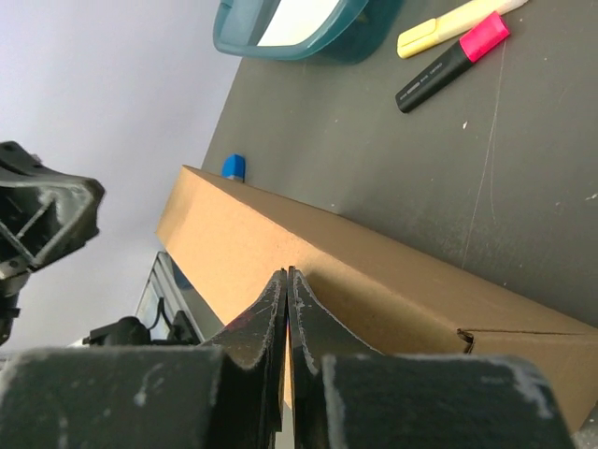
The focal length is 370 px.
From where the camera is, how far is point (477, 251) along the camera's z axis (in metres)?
0.280

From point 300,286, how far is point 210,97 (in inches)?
27.28

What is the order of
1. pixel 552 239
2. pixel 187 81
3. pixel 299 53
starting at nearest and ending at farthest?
pixel 552 239 → pixel 299 53 → pixel 187 81

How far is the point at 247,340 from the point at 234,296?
110mm

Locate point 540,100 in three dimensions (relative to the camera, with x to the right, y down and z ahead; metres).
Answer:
(0.178, -0.093, 0.266)

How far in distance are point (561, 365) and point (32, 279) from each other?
0.827 m

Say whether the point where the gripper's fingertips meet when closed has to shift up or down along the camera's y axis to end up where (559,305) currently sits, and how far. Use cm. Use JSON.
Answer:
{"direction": "down", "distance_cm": 3.0}

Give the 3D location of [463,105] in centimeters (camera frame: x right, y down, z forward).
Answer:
(14.3, -10.6, 31.4)

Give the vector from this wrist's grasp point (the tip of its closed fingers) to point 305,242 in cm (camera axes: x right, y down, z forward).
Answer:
(0.6, -1.4, 0.8)

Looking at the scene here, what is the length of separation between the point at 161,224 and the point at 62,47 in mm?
494

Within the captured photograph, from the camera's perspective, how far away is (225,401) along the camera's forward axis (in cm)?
3.3

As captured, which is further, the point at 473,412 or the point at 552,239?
the point at 552,239

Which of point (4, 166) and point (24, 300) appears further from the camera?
point (24, 300)

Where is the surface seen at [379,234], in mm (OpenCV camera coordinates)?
(75, 6, 341)

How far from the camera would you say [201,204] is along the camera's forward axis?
0.243 meters

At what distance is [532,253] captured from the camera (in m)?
0.250

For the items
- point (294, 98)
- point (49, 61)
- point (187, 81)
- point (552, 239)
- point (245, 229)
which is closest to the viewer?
point (245, 229)

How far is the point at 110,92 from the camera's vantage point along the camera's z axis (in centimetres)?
64.1

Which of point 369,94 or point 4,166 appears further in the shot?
point 369,94

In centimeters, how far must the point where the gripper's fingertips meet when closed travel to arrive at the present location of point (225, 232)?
7.3

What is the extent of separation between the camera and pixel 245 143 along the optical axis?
2.005 ft

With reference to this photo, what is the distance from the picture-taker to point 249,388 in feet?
0.147

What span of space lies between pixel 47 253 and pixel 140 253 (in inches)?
21.22

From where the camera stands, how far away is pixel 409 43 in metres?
0.357

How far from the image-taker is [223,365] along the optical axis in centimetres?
3.3

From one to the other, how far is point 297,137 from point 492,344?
1.396 ft

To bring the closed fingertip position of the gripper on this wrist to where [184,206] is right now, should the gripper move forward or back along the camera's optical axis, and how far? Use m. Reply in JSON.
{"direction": "forward", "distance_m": 0.115}
